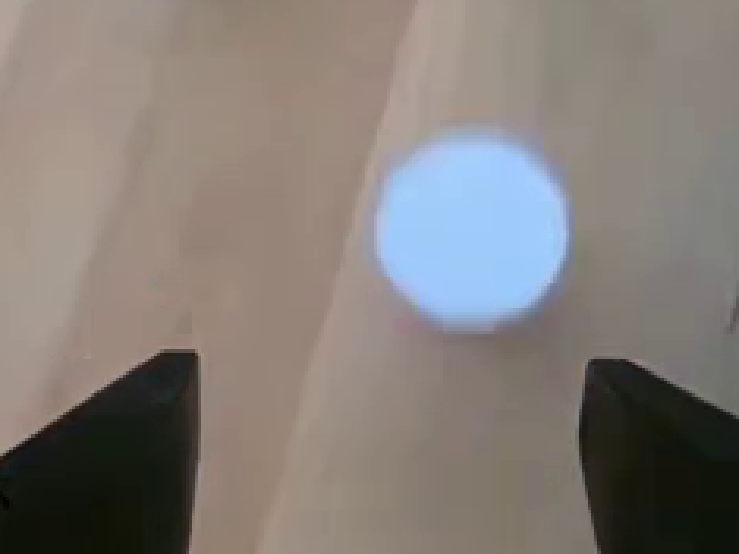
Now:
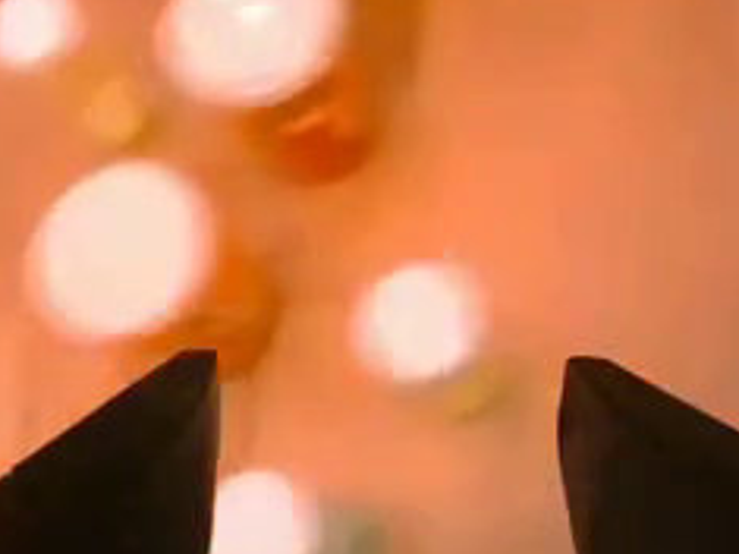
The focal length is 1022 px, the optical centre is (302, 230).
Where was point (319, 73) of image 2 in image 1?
out of view
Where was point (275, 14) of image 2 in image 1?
out of view
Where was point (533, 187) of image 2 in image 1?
out of view
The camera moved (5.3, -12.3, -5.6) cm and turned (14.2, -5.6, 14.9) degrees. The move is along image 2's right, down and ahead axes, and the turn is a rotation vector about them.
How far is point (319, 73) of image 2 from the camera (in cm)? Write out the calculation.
Match in image 1: out of view, so can't triangulate
Estimated depth ≈ 25.6 cm
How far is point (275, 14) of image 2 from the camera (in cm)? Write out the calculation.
Match in image 1: out of view, so can't triangulate
Estimated depth ≈ 25.3 cm
